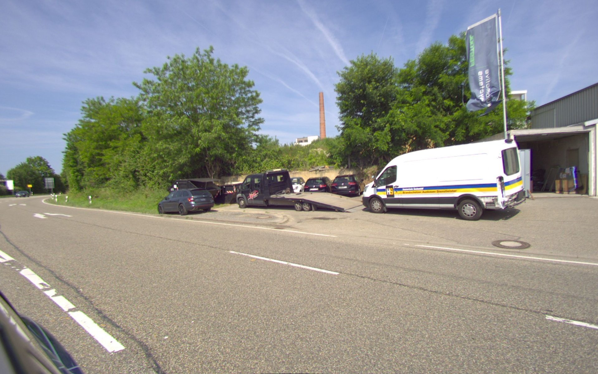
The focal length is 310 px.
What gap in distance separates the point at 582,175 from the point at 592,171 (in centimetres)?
64

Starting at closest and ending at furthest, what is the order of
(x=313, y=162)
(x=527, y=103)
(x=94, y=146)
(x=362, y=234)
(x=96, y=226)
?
(x=362, y=234)
(x=96, y=226)
(x=527, y=103)
(x=313, y=162)
(x=94, y=146)

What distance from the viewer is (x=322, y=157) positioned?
27.0 m

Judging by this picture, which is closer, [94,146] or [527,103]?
[527,103]

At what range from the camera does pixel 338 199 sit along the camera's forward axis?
53.5 ft

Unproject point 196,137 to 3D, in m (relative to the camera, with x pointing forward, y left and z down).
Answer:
(25.91, 8.13, -3.89)

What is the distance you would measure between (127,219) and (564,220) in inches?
729

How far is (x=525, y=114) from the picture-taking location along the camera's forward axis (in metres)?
21.9

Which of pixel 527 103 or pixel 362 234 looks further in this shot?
pixel 527 103

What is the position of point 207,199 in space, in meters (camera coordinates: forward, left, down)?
(17.92, 5.00, 0.77)

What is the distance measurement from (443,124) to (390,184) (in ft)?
38.9

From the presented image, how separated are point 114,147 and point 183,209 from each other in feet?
84.1

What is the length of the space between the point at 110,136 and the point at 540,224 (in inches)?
1637

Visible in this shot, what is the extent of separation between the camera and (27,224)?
47.9 ft

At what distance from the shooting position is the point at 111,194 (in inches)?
1258

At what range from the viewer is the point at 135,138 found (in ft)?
121

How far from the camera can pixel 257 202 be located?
18664 mm

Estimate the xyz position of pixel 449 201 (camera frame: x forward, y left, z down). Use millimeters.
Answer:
(10785, -5392, 514)

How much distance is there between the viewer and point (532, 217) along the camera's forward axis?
977 cm

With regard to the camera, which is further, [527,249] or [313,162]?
[313,162]

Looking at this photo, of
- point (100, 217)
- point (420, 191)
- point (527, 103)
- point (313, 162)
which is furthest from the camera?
point (313, 162)

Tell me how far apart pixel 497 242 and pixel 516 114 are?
16.0 m

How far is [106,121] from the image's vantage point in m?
36.0
